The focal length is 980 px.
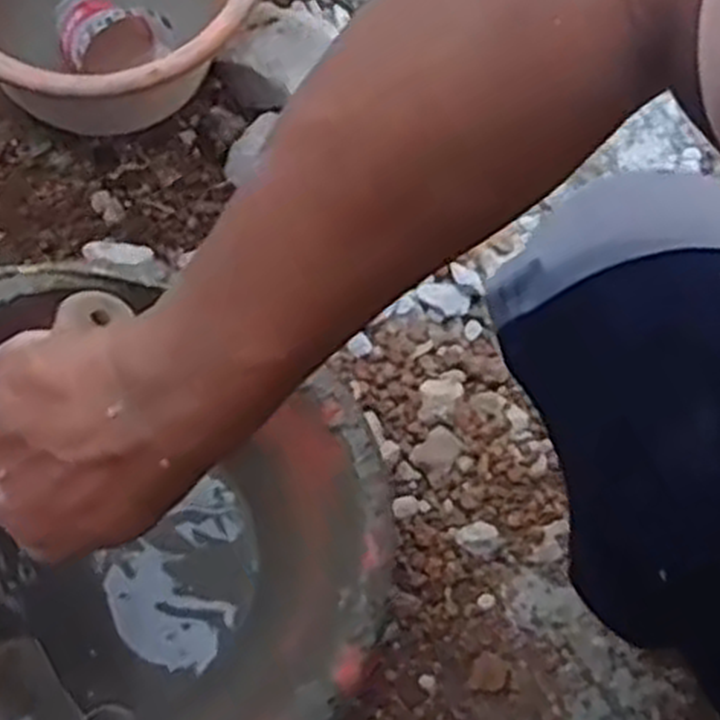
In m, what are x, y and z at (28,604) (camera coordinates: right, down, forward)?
(-0.212, 0.155, 0.636)

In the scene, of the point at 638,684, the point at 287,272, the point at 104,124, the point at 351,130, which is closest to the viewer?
the point at 351,130

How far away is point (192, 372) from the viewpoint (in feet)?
1.166

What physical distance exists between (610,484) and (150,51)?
1.735 feet

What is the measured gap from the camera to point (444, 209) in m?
0.298

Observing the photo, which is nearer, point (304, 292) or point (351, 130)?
point (351, 130)

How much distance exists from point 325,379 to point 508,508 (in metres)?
0.215

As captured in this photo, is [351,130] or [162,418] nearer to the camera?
[351,130]

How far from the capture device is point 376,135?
0.972 ft

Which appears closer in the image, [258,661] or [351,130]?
[351,130]

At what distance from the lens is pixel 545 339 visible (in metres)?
0.418

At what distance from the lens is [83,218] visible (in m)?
0.771

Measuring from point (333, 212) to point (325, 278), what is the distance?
0.080 feet

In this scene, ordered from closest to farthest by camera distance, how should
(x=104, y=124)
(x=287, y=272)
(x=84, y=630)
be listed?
1. (x=287, y=272)
2. (x=84, y=630)
3. (x=104, y=124)

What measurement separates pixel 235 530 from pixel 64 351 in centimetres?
31.9

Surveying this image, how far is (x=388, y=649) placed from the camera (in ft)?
2.346

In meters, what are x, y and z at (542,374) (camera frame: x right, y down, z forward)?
(0.077, 0.005, 0.429)

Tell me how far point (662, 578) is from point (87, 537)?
243mm

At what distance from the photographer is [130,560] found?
0.668 metres

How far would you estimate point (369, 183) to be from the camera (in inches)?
11.92

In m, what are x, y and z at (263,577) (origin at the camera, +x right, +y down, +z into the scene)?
(-0.065, 0.143, 0.670)

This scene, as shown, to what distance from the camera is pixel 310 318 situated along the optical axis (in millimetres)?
335

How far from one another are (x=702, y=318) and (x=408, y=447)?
388 millimetres
